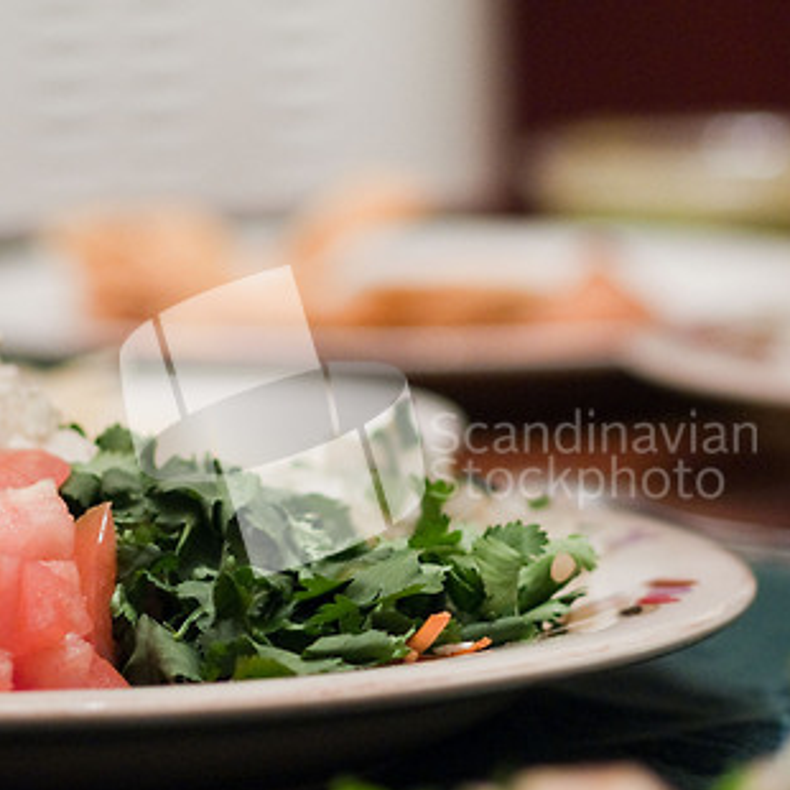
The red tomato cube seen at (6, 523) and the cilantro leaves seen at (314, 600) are 2.0 in apart.
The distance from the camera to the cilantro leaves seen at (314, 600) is 17.0 in.
